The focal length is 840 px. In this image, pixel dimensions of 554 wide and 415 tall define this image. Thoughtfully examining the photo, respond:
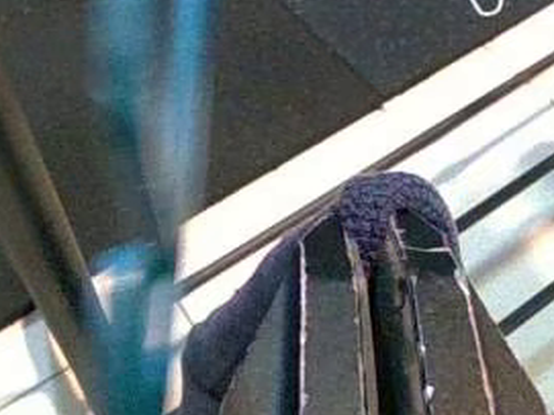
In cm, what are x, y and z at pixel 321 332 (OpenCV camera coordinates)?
(0.5, 1.2, 8.3)

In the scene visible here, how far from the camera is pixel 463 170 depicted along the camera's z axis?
103.1cm

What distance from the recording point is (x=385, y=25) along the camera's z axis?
117.8cm

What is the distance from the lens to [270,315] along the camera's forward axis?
0.289ft

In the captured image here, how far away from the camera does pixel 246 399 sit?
80mm

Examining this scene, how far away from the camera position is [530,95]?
3.591 ft

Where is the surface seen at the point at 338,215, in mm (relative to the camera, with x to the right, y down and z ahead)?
(8, 1, 103)

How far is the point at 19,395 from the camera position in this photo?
913 mm

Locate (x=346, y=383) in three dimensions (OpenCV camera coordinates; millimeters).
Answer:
(7, 16, 78)

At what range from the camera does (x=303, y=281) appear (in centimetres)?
9.0

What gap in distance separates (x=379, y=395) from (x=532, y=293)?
2.973 feet

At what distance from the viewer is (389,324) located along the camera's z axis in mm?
89

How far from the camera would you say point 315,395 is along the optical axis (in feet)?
0.252
